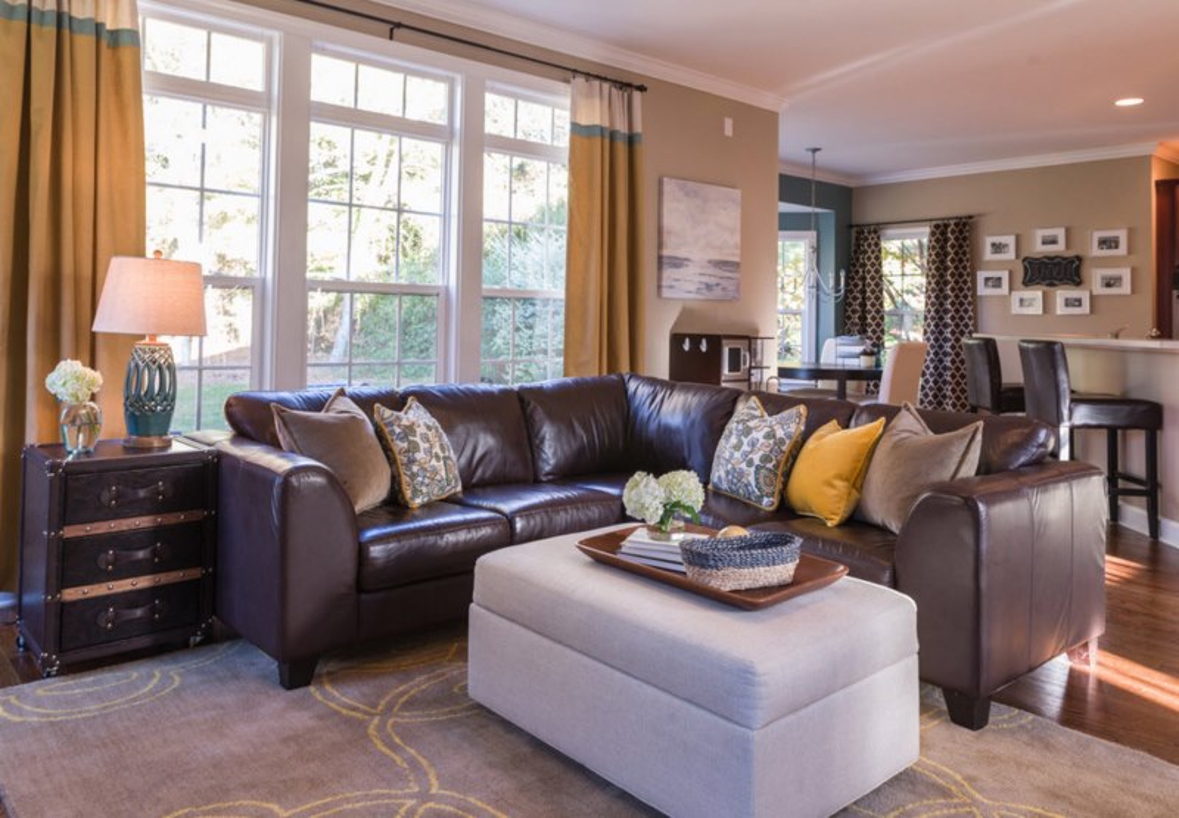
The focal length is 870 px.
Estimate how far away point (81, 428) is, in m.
2.809
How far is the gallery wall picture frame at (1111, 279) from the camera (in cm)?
741.8
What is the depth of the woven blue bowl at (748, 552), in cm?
199.9
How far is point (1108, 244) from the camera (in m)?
7.395
